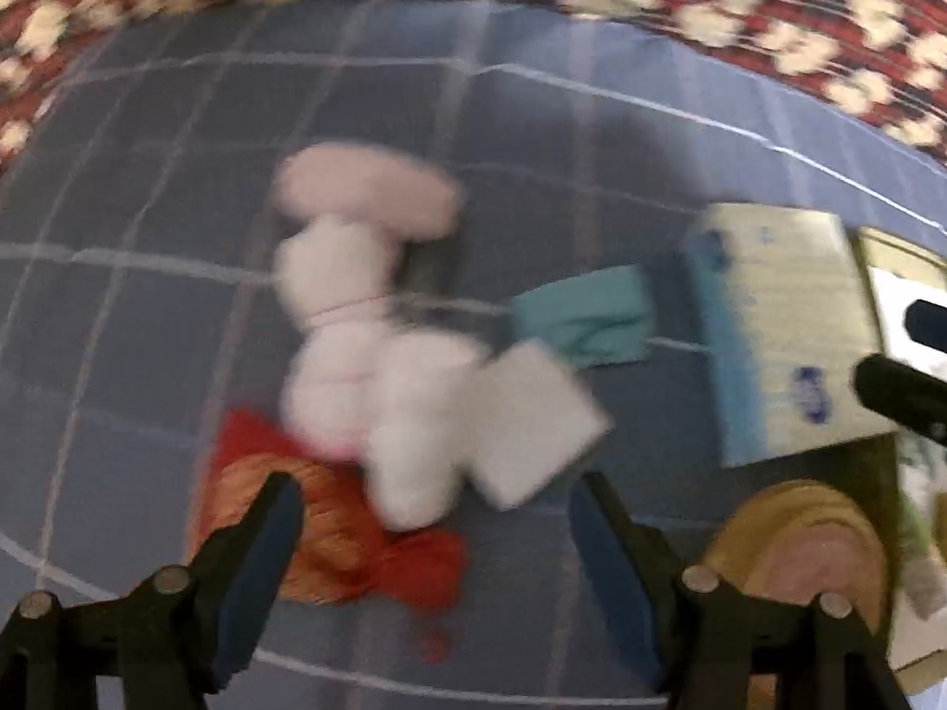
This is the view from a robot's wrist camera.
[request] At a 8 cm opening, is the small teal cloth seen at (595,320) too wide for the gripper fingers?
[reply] No.
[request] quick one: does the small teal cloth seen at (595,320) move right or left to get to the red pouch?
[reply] Left.
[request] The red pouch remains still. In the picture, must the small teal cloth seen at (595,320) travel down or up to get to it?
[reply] Down.
